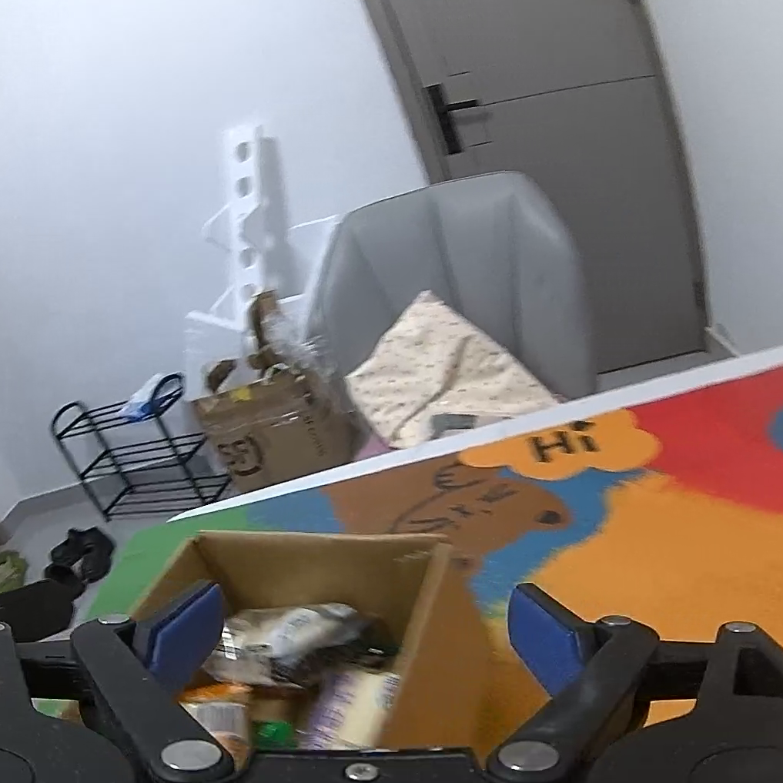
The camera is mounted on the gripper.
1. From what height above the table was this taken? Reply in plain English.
It's 26.9 centimetres up.
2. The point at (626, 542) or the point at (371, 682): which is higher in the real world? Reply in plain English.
It's the point at (371, 682).
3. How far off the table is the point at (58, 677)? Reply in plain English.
It's 21.7 centimetres up.
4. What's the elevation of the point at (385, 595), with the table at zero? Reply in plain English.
It's 6.9 centimetres up.
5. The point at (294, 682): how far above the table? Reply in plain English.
It's 6.6 centimetres up.
